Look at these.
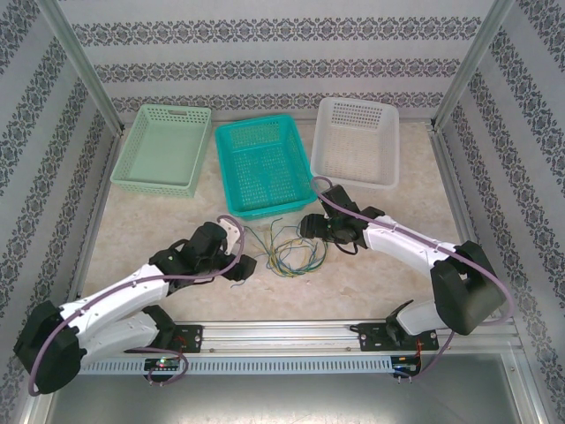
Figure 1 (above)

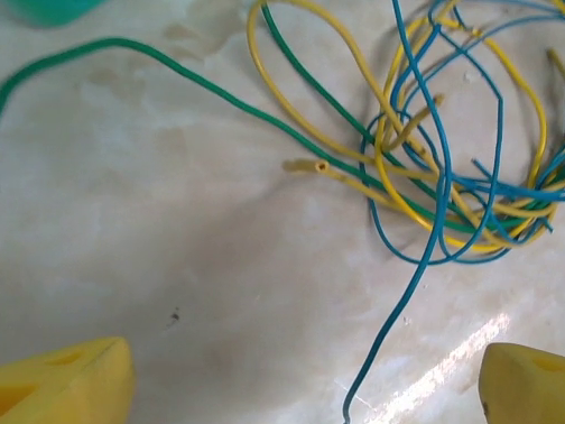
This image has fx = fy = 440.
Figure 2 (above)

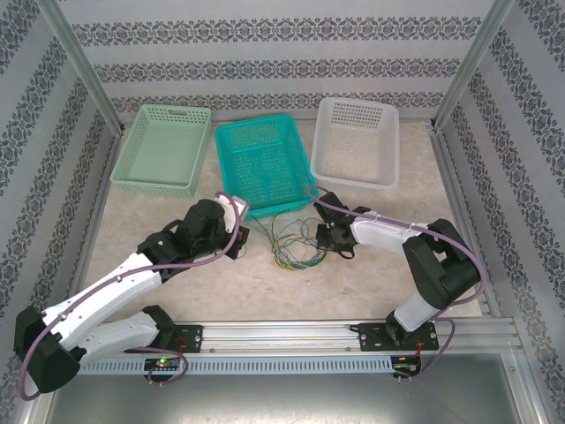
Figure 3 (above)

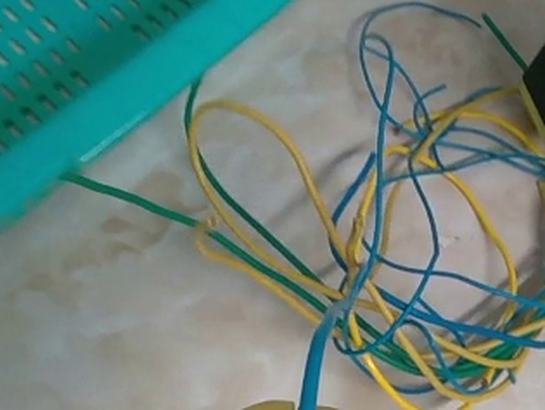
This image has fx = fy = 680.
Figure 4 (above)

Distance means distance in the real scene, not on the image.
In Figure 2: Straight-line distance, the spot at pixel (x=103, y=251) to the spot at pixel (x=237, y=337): 6 cm.
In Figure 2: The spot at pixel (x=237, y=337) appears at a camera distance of 17 cm.
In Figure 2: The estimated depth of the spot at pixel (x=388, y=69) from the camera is 21 cm.
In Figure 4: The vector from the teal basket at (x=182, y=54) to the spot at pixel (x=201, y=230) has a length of 11 cm.
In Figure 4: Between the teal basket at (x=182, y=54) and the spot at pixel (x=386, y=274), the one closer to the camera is the teal basket at (x=182, y=54).
